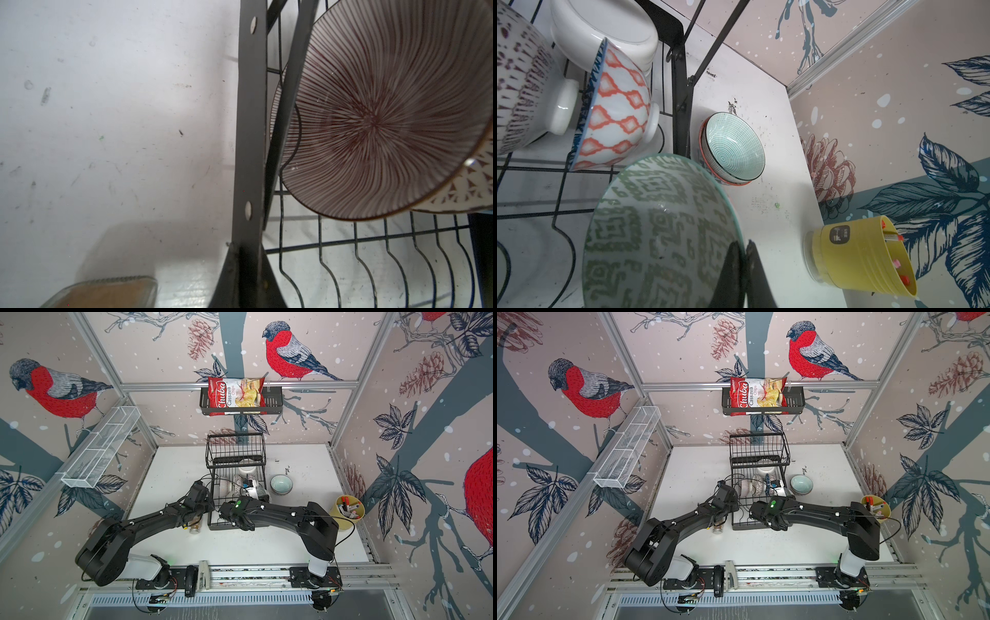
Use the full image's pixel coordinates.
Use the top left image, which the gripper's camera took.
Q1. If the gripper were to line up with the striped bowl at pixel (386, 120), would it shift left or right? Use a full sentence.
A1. Compared with the jaws, the striped bowl at pixel (386, 120) is off to the right.

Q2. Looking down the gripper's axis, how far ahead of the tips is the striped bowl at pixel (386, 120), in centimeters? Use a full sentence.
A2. In the gripper's forward direction, the gap from the tips to the striped bowl at pixel (386, 120) measures 4 cm.

